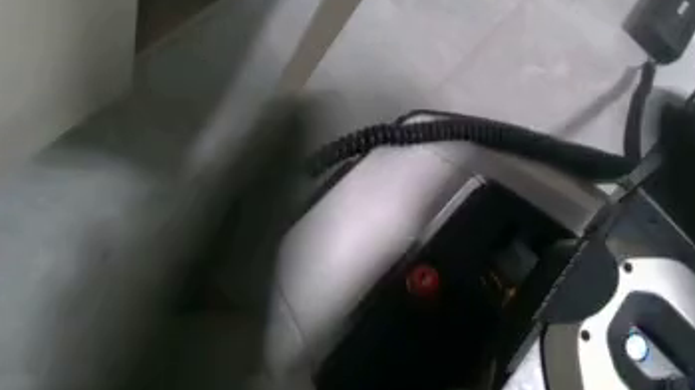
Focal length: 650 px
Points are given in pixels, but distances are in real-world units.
Measured point to point, point (152,160) and point (401,188) are thirty-one centimetres apart.
Point (451,271) lies at roughly sixty centimetres from the camera.
The range from the camera to point (441,271) is sixty centimetres.
